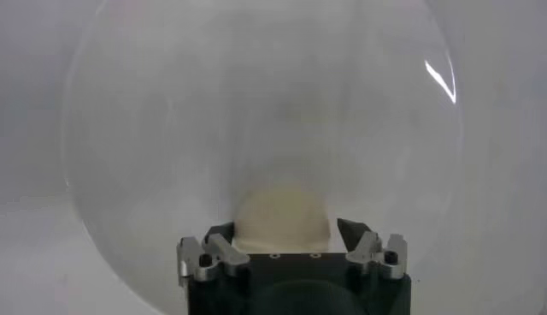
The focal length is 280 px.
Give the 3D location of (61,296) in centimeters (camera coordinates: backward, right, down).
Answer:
(-21.0, -16.2, 10.1)

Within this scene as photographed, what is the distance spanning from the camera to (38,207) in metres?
0.200

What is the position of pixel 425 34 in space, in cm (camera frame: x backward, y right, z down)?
(-22.8, 12.2, -10.5)

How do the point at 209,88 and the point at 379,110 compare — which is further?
the point at 379,110

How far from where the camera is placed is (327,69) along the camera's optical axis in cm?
23.4

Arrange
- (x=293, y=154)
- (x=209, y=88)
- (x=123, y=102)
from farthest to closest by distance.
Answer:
1. (x=293, y=154)
2. (x=209, y=88)
3. (x=123, y=102)

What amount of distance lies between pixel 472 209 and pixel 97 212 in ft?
1.156

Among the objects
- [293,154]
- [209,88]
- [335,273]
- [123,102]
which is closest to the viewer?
[335,273]

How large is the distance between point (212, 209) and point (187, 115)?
0.075 m

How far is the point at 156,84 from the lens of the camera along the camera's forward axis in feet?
0.654

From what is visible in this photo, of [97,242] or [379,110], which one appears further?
[379,110]

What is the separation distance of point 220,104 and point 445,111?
19.3 centimetres

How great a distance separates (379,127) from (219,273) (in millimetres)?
184

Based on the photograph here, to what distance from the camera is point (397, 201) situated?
25.9 cm

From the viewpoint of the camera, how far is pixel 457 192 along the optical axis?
0.955ft

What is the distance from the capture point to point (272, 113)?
22.8cm

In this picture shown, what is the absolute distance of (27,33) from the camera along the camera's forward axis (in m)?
0.186

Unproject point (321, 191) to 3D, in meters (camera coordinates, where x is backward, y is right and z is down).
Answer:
(-0.248, 0.041, 0.025)

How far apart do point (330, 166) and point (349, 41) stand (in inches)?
4.15

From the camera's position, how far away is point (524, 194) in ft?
1.042

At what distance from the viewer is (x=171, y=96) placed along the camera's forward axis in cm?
20.4

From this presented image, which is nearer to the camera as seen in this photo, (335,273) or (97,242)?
(335,273)

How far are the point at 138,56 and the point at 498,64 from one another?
13.15 inches
